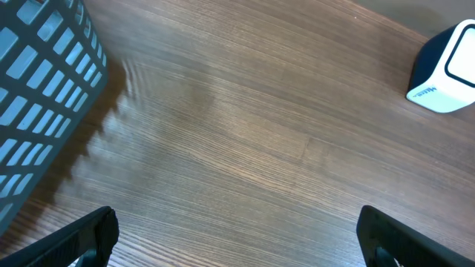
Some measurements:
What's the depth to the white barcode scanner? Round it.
15 inches

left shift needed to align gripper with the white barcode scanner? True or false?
false

